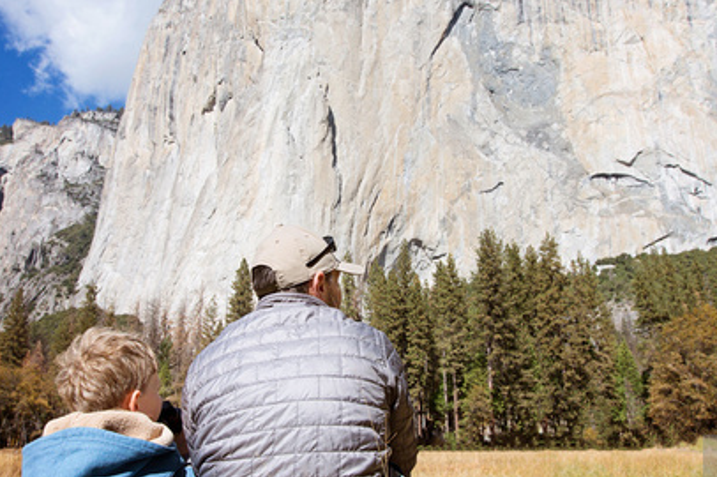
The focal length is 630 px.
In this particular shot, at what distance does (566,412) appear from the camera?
37.4 meters

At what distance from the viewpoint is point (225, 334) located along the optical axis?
234 cm

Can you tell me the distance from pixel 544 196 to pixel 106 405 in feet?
250

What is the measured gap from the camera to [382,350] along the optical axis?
2301mm

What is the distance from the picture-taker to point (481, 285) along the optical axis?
41303mm

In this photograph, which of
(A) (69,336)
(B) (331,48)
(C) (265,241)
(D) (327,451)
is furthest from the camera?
(B) (331,48)

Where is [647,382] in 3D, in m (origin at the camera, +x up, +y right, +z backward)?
(-10.20, 20.49, -42.75)

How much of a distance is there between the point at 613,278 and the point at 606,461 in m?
63.3

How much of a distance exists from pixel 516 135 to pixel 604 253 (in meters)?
18.3

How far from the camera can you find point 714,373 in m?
29.4

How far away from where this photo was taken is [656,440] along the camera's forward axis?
119ft

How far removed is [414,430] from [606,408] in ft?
131

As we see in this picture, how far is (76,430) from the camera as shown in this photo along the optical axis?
2245 millimetres

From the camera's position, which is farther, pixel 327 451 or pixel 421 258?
pixel 421 258

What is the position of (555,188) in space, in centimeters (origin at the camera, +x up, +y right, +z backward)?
(626, 2442, -7528)

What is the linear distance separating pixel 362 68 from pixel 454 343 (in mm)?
41597

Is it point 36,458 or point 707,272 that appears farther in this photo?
point 707,272

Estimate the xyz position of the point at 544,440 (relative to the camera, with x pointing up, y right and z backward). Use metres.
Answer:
(-12.27, 11.37, -37.35)

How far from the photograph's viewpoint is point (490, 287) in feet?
135

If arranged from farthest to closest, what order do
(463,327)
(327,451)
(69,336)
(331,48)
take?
(331,48) > (69,336) > (463,327) > (327,451)

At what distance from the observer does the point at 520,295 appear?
41470mm

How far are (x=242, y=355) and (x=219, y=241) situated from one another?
68.7 m

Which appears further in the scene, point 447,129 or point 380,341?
point 447,129
